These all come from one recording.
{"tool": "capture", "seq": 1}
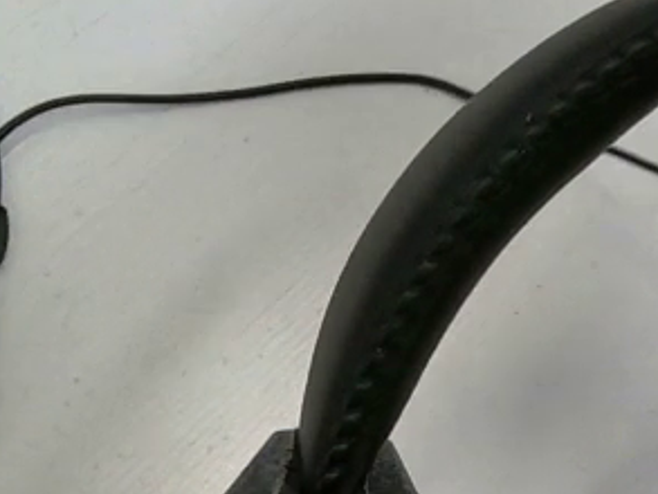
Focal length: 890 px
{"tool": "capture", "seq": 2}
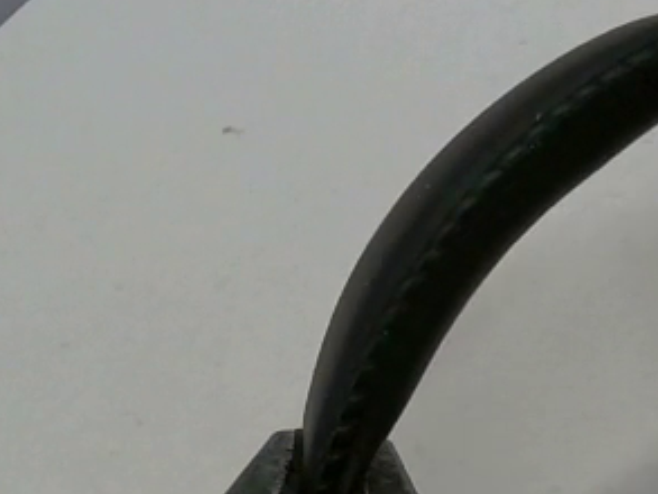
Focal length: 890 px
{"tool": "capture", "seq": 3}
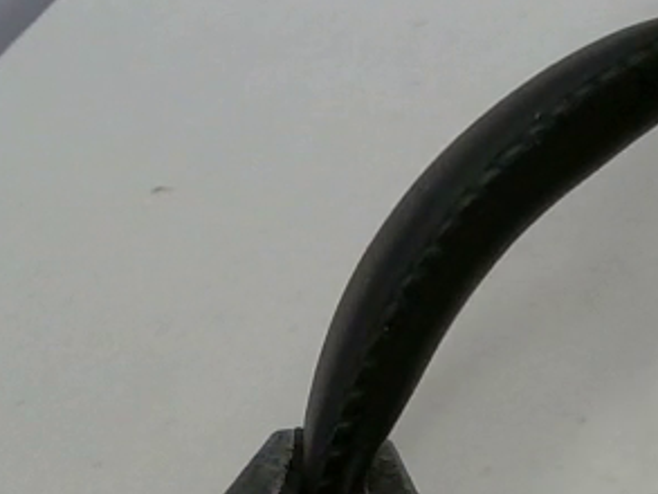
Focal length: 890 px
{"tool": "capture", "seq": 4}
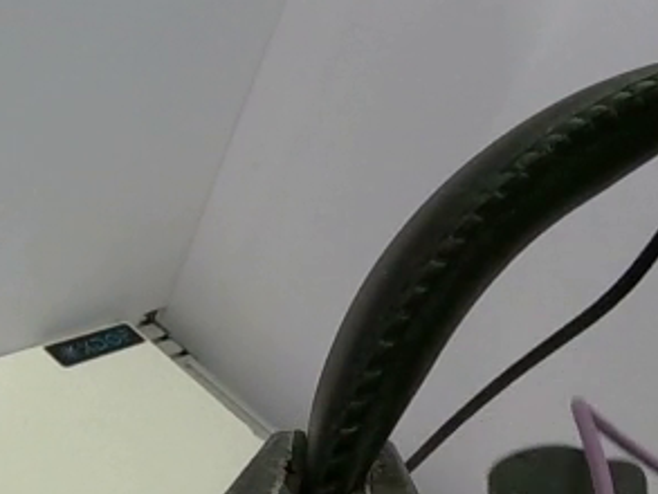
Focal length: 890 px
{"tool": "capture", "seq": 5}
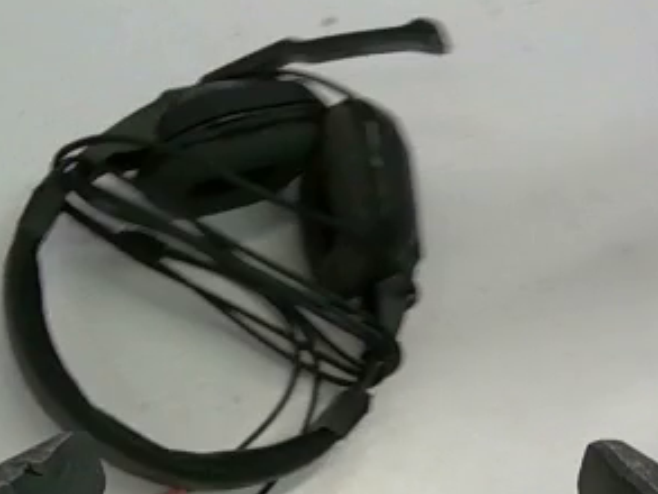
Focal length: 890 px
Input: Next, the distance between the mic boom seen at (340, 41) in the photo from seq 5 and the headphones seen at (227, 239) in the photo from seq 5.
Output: 14.9 centimeters.
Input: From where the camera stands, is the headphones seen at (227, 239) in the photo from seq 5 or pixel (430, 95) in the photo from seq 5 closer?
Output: The headphones seen at (227, 239) in the photo from seq 5.
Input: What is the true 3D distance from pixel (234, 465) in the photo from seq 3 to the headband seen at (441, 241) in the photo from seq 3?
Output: 28.0 centimeters.
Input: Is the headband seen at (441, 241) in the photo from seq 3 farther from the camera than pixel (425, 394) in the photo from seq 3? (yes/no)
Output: No.
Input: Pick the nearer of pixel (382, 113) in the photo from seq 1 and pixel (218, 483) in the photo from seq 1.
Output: Pixel (218, 483) in the photo from seq 1.
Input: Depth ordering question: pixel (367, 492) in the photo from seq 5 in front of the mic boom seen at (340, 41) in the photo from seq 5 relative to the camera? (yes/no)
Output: Yes.
